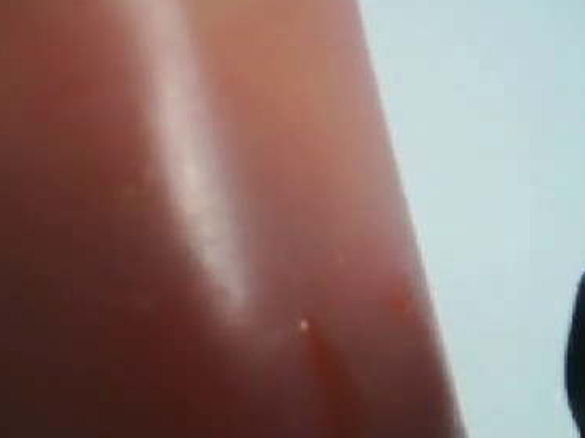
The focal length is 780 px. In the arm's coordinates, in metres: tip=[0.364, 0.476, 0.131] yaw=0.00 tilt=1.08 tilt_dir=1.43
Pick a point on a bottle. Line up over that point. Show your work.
Bottle: at (141, 191)
Spot straight below the gripper: (259, 360)
Offset right in the picture ≈ -0.026 m
Offset up in the picture ≈ -0.006 m (measured parallel to the ground, though from here the point appears above the landing spot)
Picture right, in the arm's axes = (cos(yaw), sin(yaw)) = (cos(0.00), sin(0.00)) = (1.000, 0.000)
Picture up, in the arm's axes = (-sin(yaw), cos(yaw)) = (0.000, 1.000)
Move = offset right · picture right + offset up · picture up = -0.026 · (1.000, 0.000) + (-0.006) · (0.000, 1.000) = (-0.026, -0.006) m
Target = tip + move = (0.364, 0.476) + (-0.026, -0.006) = (0.338, 0.470) m
Length of the move = √((-0.026)² + (-0.006)²) = 0.027 m
Lined up to begin with (within 0.02 m)? 0.027 ≥ 0.02, so no
